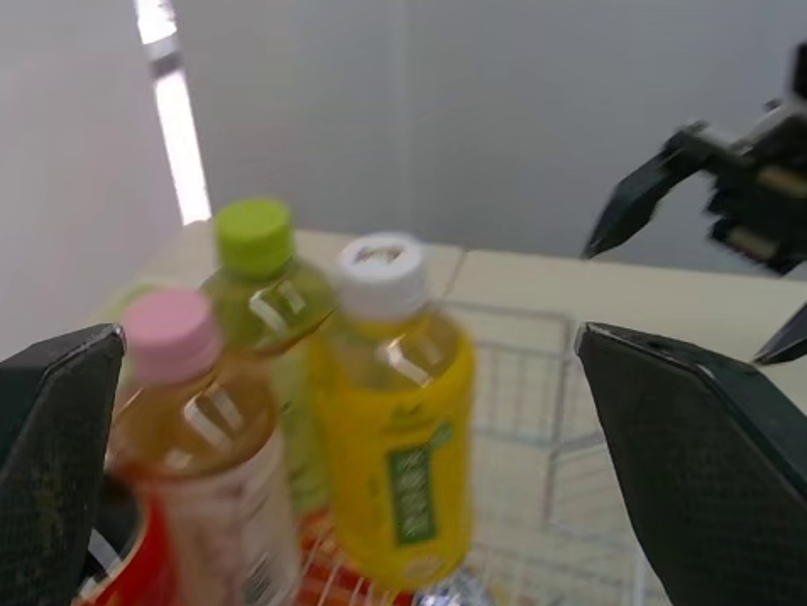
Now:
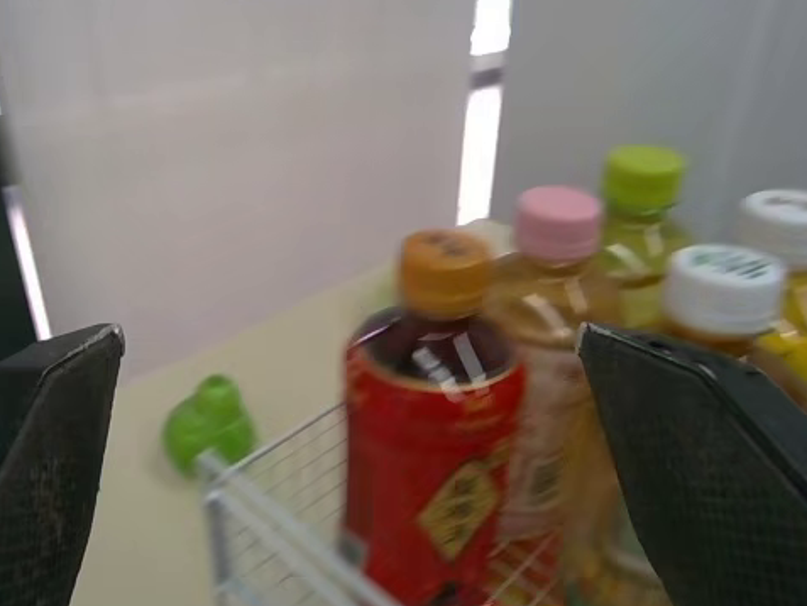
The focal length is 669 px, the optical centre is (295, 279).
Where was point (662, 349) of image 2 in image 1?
on the gripper
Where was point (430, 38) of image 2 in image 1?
[93, 36]
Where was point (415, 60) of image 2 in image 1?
[83, 62]
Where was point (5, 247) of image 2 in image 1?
out of view
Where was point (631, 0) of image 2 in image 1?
out of view
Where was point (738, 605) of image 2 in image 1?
on the gripper
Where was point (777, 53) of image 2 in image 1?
[414, 5]
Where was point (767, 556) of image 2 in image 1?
on the gripper
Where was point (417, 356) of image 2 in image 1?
hidden
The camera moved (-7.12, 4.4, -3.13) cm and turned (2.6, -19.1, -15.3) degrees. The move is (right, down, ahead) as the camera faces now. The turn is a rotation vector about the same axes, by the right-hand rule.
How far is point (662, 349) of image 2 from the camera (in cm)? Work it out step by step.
In image 1: it moves with the camera, so can't triangulate
Estimated depth ≈ 8.3 cm
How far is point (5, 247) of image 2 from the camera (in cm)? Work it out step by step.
In image 1: out of view, so can't triangulate
Estimated depth ≈ 67.4 cm
